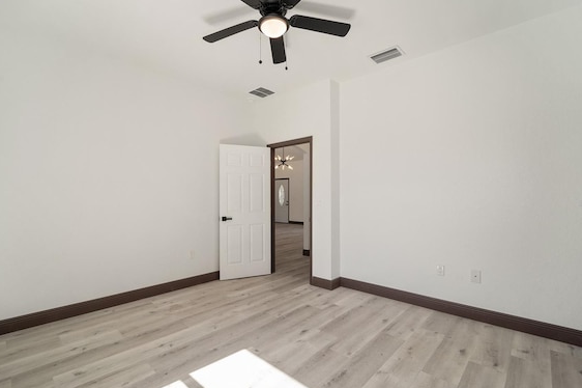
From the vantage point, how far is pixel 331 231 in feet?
12.9

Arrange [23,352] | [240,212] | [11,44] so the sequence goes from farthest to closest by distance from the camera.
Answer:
[240,212] → [11,44] → [23,352]

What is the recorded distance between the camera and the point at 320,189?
4081 millimetres

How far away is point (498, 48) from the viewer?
9.48 feet

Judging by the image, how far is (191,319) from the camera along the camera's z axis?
115 inches

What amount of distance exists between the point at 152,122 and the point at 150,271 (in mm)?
1983

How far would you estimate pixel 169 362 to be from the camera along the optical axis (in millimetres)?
2133

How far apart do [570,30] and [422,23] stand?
1244mm

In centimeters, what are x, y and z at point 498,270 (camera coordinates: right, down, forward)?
(210, 78, 282)

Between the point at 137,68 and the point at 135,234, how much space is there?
2137 mm

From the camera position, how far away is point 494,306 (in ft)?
9.25

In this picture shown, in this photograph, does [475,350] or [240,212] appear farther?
[240,212]

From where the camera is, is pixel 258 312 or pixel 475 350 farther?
pixel 258 312

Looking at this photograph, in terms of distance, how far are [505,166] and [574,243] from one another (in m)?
0.86

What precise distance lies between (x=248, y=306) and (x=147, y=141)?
8.19 ft

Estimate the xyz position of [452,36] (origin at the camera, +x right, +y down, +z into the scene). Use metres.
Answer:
(1.68, -1.63, 3.00)

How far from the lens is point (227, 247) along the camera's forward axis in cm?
436

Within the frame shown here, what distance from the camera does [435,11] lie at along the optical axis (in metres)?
2.62

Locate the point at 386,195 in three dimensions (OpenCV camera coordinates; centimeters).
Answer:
(124, 3, 364)

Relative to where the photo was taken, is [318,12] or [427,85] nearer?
[318,12]

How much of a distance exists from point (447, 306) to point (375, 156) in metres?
1.98

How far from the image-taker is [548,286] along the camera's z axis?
2.57m

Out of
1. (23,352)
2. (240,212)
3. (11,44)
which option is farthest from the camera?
(240,212)
